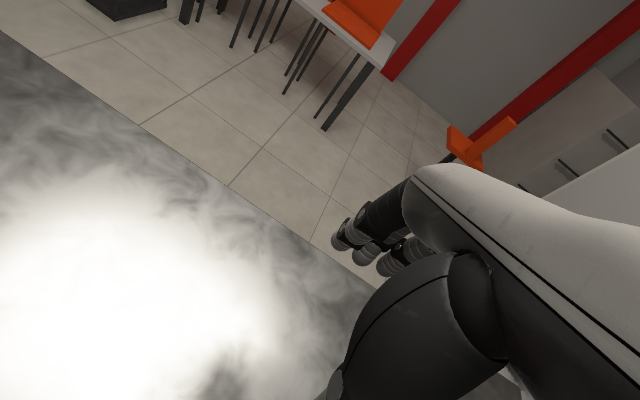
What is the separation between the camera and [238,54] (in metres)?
2.279

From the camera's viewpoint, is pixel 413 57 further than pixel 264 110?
Yes

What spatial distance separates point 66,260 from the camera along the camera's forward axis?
1.122 ft

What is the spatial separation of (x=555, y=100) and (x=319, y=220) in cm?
282.3

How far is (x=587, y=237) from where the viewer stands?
0.075m

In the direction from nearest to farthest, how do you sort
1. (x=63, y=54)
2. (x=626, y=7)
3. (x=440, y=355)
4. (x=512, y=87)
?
(x=440, y=355) < (x=63, y=54) < (x=626, y=7) < (x=512, y=87)

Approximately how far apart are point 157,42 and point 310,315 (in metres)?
2.058

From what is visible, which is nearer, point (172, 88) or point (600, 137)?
point (172, 88)

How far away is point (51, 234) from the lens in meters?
0.348

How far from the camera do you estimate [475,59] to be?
3.308m

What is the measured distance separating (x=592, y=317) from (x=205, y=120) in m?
1.884

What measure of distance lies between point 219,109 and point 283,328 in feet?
5.537

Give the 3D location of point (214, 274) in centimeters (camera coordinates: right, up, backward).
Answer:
(-13.8, -9.8, -41.7)

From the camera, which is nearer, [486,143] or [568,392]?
[568,392]

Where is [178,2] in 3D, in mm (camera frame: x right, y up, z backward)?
(-998, 1393, -2247)

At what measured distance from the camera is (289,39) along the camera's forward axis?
282.3 cm

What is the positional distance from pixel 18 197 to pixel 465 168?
0.449m

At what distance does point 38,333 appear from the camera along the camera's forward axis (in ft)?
0.982

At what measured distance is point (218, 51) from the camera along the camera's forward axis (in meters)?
2.173

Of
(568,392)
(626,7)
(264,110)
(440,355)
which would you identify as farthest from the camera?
(626,7)

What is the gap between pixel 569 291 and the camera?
71 mm

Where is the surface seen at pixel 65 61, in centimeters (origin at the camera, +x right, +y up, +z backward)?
(-119.7, 65.2, -149.8)

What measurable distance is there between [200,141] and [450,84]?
295.7cm
